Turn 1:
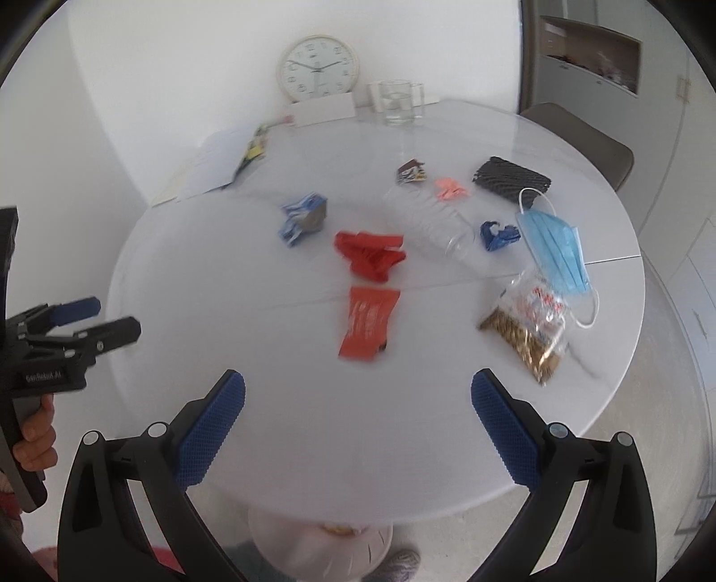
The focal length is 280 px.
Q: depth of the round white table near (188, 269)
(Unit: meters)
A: 0.411 metres.
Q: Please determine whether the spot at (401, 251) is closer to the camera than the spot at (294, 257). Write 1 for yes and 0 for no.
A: 1
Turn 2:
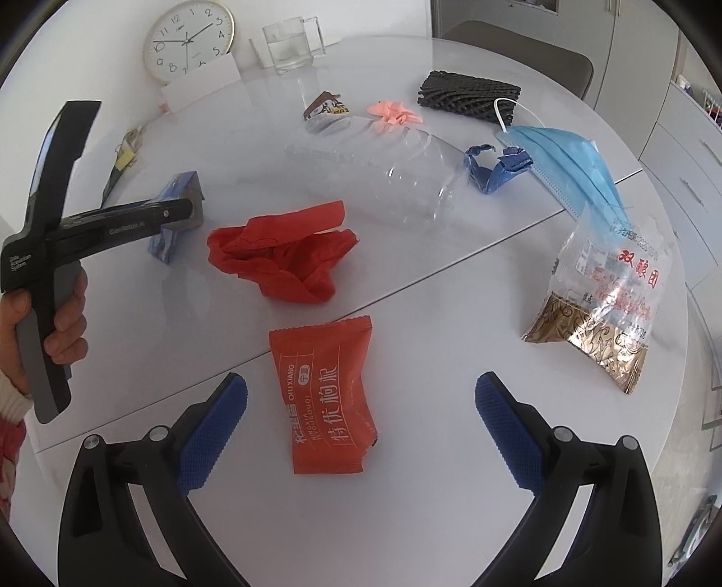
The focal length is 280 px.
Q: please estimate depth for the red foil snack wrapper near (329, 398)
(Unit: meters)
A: 0.120 metres.
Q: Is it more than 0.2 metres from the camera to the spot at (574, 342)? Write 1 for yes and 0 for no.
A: 0
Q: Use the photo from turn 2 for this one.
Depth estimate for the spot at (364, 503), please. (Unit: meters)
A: 0.116 metres.
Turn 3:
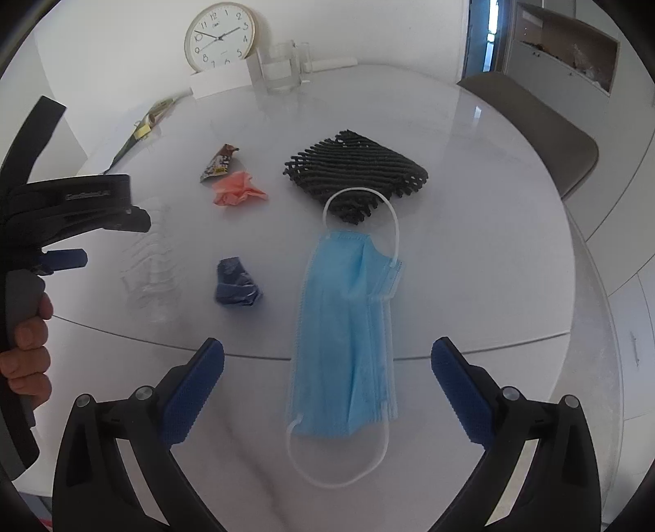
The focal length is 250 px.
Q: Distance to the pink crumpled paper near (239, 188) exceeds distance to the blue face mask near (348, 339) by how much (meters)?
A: 0.111 metres.
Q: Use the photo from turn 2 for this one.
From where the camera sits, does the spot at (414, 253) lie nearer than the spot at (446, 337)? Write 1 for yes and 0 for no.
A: 0
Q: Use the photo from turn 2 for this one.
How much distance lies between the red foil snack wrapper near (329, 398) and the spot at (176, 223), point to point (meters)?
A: 0.184 metres.
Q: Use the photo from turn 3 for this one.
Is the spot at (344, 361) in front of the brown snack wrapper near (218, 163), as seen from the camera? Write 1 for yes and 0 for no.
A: 1
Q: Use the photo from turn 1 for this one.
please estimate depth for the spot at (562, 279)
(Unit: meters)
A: 0.273 metres.
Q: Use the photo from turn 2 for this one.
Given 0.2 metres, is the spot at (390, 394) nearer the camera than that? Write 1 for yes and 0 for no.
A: 1
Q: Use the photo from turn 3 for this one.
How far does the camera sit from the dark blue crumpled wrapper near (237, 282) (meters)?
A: 0.180 metres.
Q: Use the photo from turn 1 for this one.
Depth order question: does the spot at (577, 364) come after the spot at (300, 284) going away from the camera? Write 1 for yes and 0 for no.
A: 0
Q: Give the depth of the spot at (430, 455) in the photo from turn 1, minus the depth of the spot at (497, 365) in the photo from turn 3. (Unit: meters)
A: 0.055 metres.
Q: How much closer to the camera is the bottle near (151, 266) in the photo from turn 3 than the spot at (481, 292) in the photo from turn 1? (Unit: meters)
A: 0.063 metres.
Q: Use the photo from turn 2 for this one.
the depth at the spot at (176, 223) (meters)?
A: 0.186 metres.
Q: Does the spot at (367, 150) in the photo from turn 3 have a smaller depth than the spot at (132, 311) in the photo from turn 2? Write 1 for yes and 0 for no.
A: 0
